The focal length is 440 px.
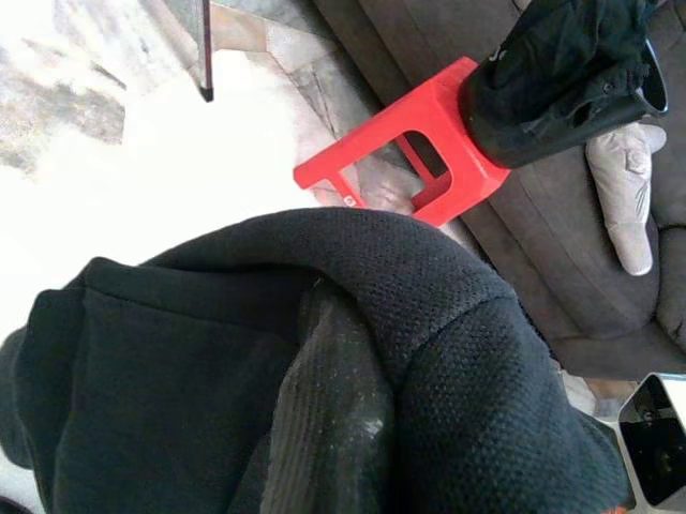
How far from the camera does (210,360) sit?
0.112m

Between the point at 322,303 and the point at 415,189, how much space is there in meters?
1.318

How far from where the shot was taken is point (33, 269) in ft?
2.312

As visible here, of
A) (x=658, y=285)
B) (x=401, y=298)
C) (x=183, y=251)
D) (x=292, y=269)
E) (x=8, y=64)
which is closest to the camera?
(x=401, y=298)

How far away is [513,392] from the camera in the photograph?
51 millimetres

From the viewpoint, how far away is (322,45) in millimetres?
1267

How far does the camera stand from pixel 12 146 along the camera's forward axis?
72.7 cm

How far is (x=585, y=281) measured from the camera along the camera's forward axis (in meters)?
1.184

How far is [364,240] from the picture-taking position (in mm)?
74

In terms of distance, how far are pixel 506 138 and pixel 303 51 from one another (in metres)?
0.696

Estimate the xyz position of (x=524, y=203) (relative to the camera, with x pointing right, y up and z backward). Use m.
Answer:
(0.465, 0.142, -1.149)

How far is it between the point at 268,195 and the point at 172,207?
0.228m

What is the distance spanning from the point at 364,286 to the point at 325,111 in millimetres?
1215

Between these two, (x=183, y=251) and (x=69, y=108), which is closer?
(x=183, y=251)

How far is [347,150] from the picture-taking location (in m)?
0.972

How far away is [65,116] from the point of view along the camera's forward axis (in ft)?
2.589

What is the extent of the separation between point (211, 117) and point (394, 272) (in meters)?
1.016

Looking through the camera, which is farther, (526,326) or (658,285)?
(658,285)

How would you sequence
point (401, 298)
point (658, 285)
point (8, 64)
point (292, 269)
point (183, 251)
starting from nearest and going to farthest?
1. point (401, 298)
2. point (292, 269)
3. point (183, 251)
4. point (8, 64)
5. point (658, 285)

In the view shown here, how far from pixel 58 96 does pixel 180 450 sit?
2.955ft

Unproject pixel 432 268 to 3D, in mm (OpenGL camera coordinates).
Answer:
(12, -2, -65)

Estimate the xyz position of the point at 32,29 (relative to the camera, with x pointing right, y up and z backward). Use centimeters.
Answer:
(-57.6, 41.7, -79.3)
